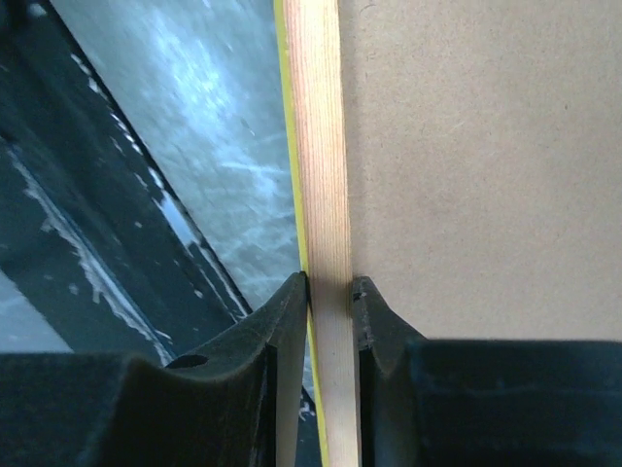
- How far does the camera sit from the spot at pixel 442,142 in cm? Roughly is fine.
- about 14 centimetres
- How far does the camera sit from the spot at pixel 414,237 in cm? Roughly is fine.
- about 16 centimetres
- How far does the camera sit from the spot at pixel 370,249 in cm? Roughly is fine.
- about 16 centimetres
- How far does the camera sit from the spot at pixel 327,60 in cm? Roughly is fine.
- about 11 centimetres
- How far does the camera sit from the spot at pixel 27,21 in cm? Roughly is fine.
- about 22 centimetres
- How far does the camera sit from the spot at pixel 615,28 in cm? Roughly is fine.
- about 14 centimetres
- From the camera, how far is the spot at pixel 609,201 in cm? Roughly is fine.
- about 16 centimetres
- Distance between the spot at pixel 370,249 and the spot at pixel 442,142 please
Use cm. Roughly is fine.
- about 5 centimetres
